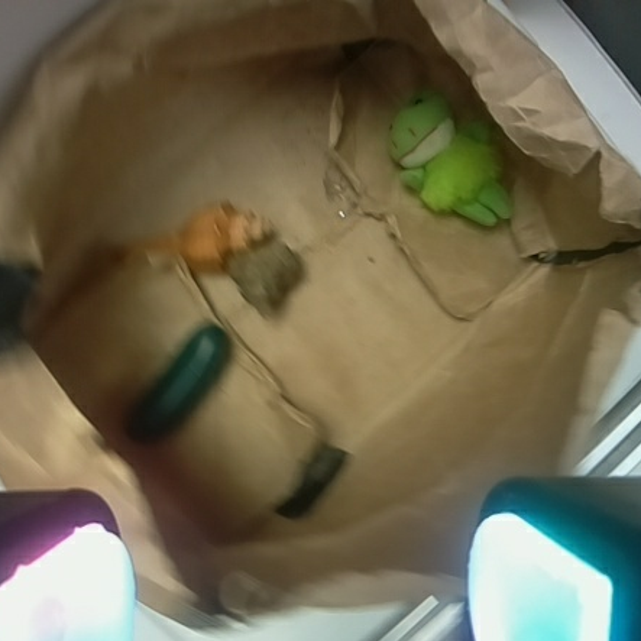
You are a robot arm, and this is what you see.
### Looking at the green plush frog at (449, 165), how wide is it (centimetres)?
4.5 centimetres

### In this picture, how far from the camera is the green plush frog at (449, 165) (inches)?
9.2 inches

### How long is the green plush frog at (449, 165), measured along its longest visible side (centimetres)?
7.8 centimetres

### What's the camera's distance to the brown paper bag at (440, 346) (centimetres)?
26.6 centimetres

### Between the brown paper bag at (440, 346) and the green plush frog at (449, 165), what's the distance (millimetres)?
95 millimetres

